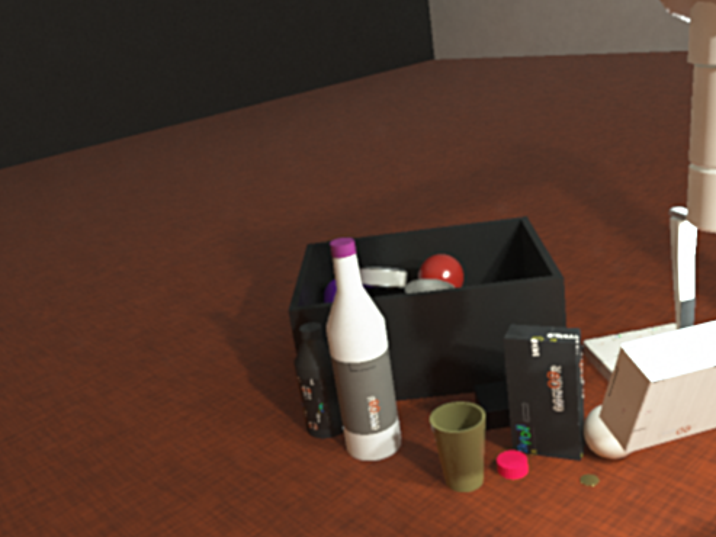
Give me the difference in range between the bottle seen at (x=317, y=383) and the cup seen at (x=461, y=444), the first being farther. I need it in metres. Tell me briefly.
Roughly 0.157 meters.

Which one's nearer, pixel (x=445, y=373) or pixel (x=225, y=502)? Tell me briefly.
Pixel (x=225, y=502) is nearer the lens.

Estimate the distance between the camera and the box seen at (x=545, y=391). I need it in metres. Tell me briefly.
The box seen at (x=545, y=391) sits about 0.940 meters away.

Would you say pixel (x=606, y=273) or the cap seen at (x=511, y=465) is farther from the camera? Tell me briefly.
pixel (x=606, y=273)

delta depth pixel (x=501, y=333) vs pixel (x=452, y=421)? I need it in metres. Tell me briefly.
It's 0.153 meters farther away.

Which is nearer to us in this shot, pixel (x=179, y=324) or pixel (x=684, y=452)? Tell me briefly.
Pixel (x=684, y=452) is the nearer one.

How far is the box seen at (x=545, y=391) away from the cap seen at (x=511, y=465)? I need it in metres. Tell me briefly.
I'd say 0.102 meters.

